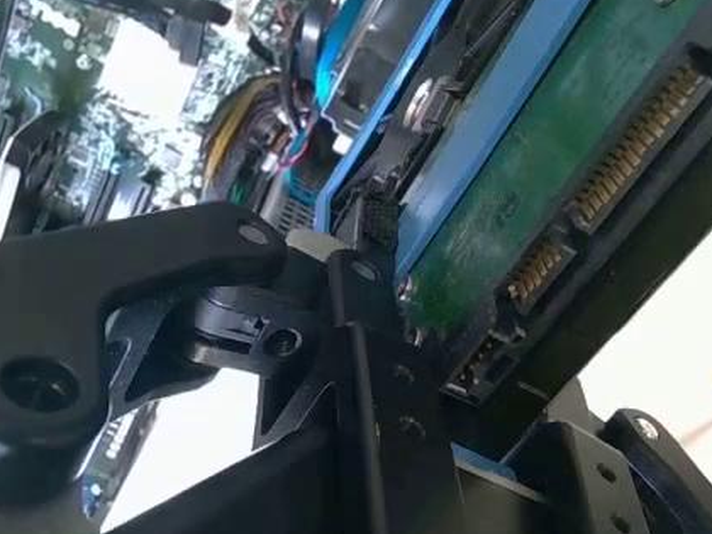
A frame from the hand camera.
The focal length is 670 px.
depth reading for the spot at pixel [661, 189] (millimetres): 86
the spot at pixel [541, 33] camera range (millimetres): 116
straight-line distance the spot at pixel [606, 373] to the spot at pixel [541, 33] (millimetres): 434
the spot at pixel [131, 112] range from camera (millimetres): 392
lens-to-spot at pixel [606, 373] distance (millimetres): 501
